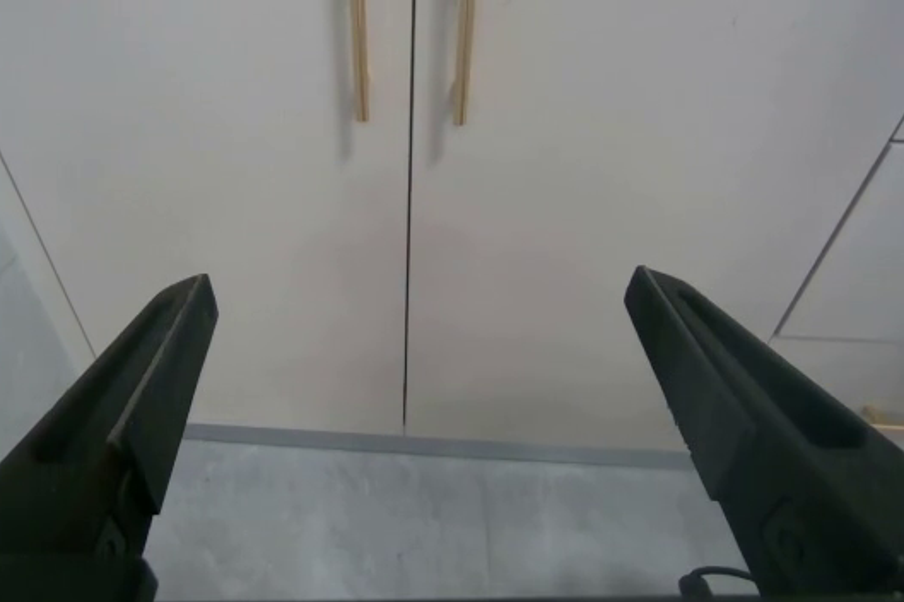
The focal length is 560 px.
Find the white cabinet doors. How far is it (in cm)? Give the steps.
Location: (522, 255)
Edge pixels: (412, 225), (833, 225)
Apparent span = 833 - 412 = 421 px
True span ≈ 38.1 cm
Depth = focal length · true span / apparent span = 560 · 38.1 / 421 = 50.7 cm
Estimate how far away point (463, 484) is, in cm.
80.1
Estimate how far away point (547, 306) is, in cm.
58.5
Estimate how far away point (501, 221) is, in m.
0.525
